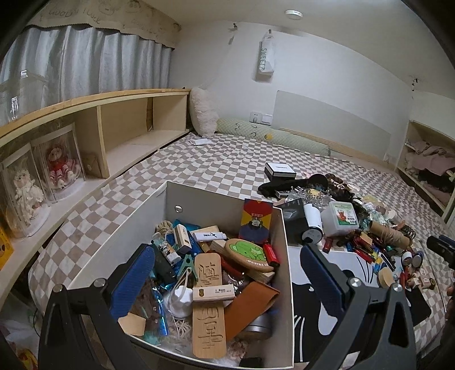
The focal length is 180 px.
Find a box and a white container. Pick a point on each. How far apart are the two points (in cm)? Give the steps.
Box: at (281, 171), depth ≈ 70.3 cm
White container: at (338, 217), depth ≈ 40.9 cm
Gap across the image ≈ 18.0 cm
Depth gap = 70.3 − 40.9 = 29.4 cm
Distance = √(gap across the image² + depth gap²) = √(18.0² + 29.4²) = 34.5 cm
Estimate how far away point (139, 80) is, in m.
0.84
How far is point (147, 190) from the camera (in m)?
0.51
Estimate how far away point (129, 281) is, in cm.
7.3
